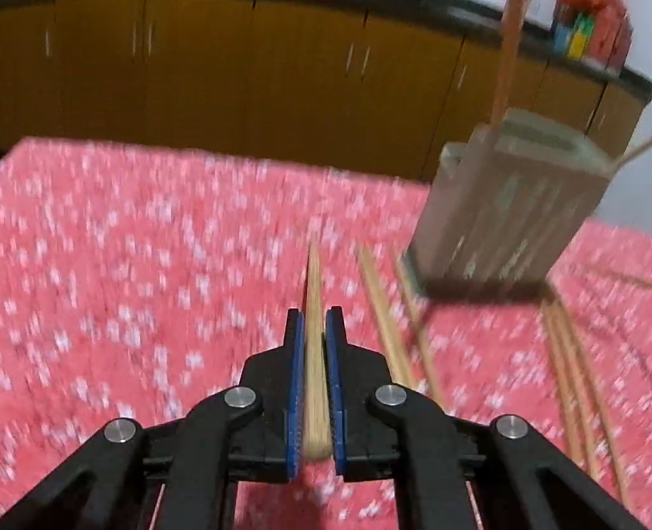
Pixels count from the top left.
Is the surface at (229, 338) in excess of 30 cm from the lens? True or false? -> False.
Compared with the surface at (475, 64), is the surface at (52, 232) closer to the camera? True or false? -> True.
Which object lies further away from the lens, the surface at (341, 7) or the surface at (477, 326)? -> surface at (341, 7)
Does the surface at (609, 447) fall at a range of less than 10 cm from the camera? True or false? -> False.
